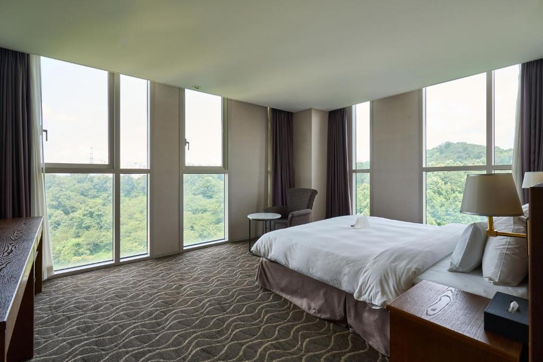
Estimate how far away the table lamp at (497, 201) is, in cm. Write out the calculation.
Edge pixels: (460, 209), (522, 209)
Actual span ≈ 27.4 cm
Apparent span = 522 − 460 = 62 px
Focal length ≈ 260 px
Depth = focal length × actual span ÷ apparent span = 260 × 27.4 ÷ 62 = 114.9 cm
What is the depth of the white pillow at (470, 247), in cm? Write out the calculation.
Edge pixels: (475, 222), (463, 272)
Actual span ≈ 33.9 cm
Apparent span = √((475 − 463)² + (272 − 222)²) = 51 px
Depth = focal length × actual span ÷ apparent span = 260 × 33.9 ÷ 51 = 172.8 cm
